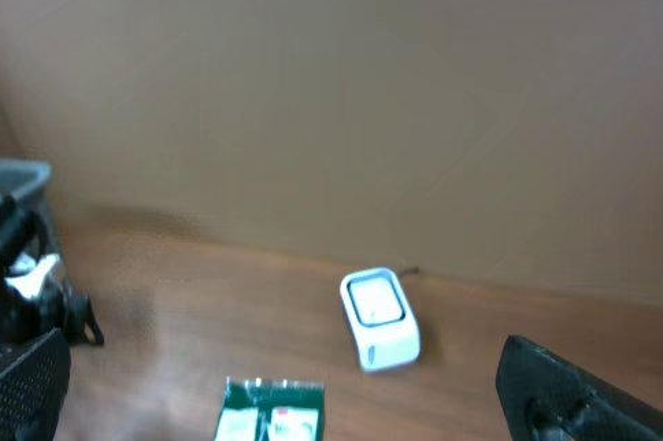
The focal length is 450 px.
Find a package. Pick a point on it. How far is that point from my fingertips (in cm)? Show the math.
Where the fingertips would meet: at (282, 356), depth ≈ 9.5 cm
Package: at (274, 408), depth ≈ 59.9 cm
Forward = object depth - fingertip depth = 59.9 - 9.5 = 50.4 cm
Right of the fingertips ≈ -1.2 cm
Down from the fingertips ≈ 25.7 cm
Straight-line distance = √(forward² + right² + down²) = √(50.4² + (-1.2)² + 25.7²) = 56.6 cm
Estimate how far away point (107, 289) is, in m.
0.88
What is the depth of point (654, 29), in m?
0.50
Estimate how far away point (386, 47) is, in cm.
61.8
